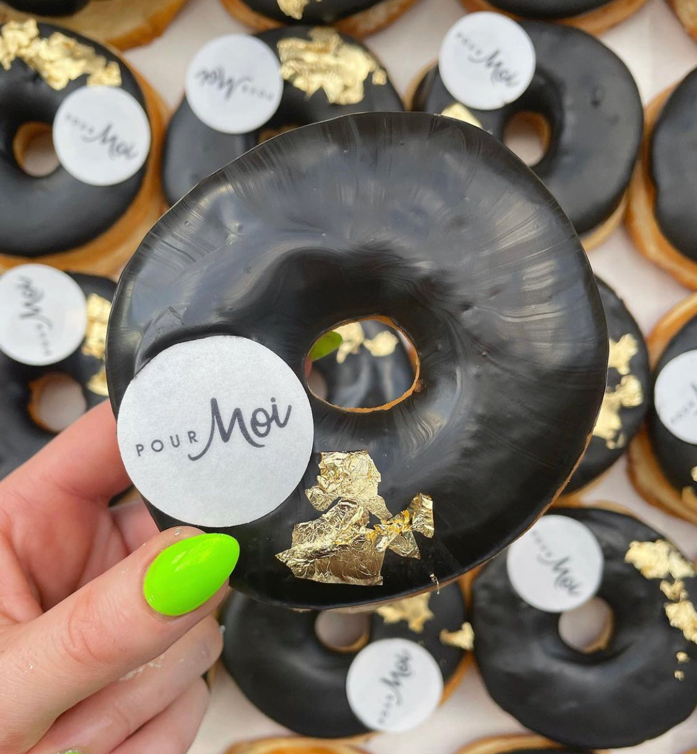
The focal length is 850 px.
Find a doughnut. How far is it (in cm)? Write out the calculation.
Pixel: (412, 278)
Opposite edges: (284, 135), (473, 565)
Span in the image = √((473 - 284)² + (565 - 135)²) = 470 px
True span ≈ 9.0 cm
Distance from the camera = focal length × true span / span in the image = 850 × 9.0 / 470 = 16.3 cm
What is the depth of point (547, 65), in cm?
28.2
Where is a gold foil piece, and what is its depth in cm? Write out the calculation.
Pixel: (328, 64)
Opposite edges: (280, 40), (383, 84)
Span in the image = √((383 - 280)² + (84 - 40)²) = 112 px
True span ≈ 3.6 cm
Distance from the camera = focal length × true span / span in the image = 850 × 3.6 / 112 = 27.3 cm
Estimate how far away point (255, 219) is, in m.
0.16
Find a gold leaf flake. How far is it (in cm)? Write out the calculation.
Pixel: (336, 548)
Opposite edges: (279, 552), (384, 552)
Span in the image = 384 - 279 = 105 px
True span ≈ 2.0 cm
Distance from the camera = focal length × true span / span in the image = 850 × 2.0 / 105 = 16.2 cm
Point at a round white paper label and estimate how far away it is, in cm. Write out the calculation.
Pixel: (217, 430)
Opposite edges: (118, 438), (313, 424)
Span in the image = √((313 - 118)² + (438 - 424)²) = 196 px
True span ≈ 3.7 cm
Distance from the camera = focal length × true span / span in the image = 850 × 3.7 / 196 = 16.0 cm
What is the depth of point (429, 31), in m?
0.31
